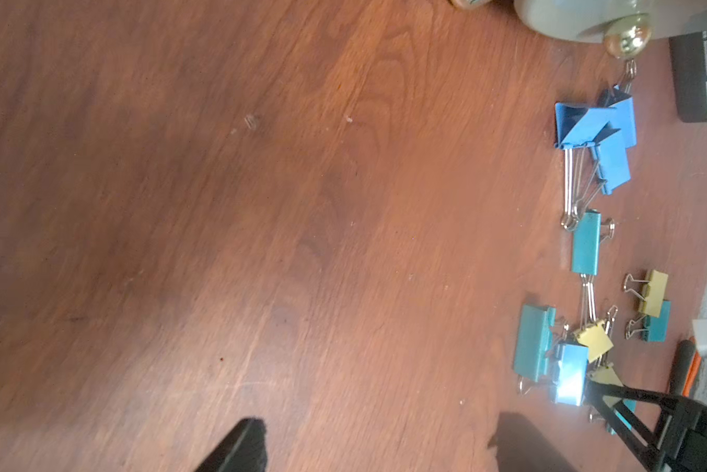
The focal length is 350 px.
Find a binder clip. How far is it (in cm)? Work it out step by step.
Location: (655, 284)
Endpoints: (639, 312), (647, 271)
Size in pixels = √((647 − 639)² + (312 − 271)²) = 42 px
True size ≈ 4.7 cm
Distance from the camera = focal length × true size ÷ size in pixels = 350 × 4.7 ÷ 42 = 39.2 cm
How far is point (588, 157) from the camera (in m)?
0.299
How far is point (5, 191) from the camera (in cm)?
9.9
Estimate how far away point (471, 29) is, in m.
0.202
